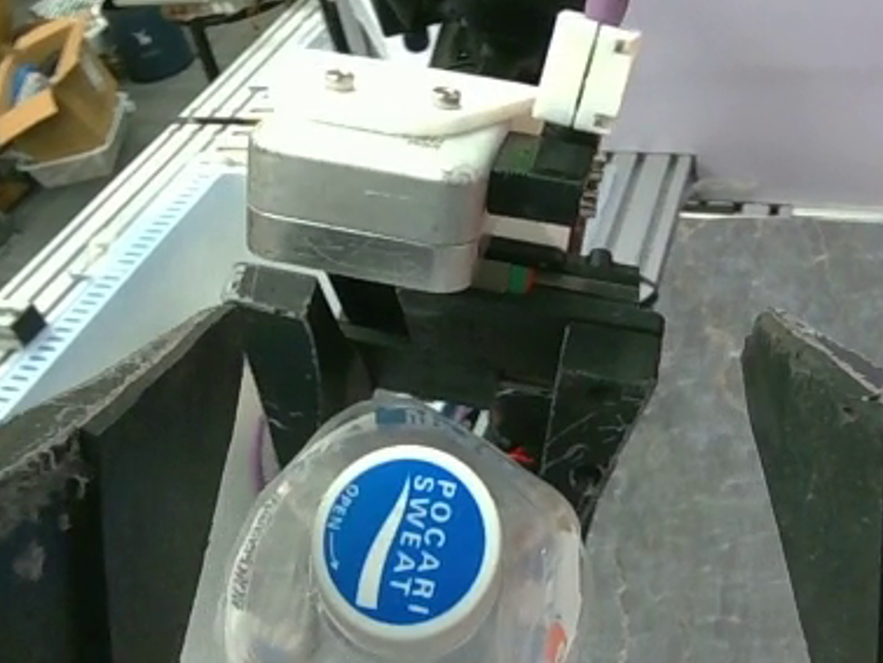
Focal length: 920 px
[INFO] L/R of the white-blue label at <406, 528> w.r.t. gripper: left
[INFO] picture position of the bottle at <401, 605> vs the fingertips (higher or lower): lower
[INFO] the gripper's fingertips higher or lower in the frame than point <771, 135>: lower
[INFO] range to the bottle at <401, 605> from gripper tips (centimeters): 4.5
